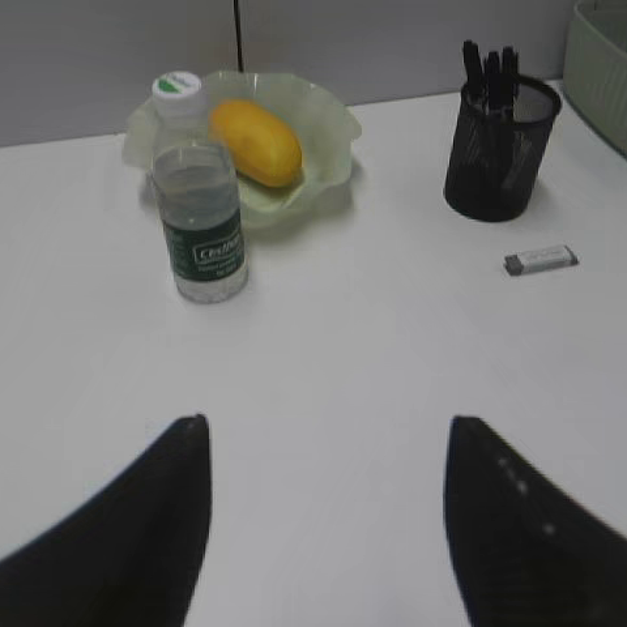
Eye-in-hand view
The lateral correction needed for the bottle is to the left.
The forward offset of the bottle from the gripper's fingertips along the gripper's pointing direction is 13.1 in.
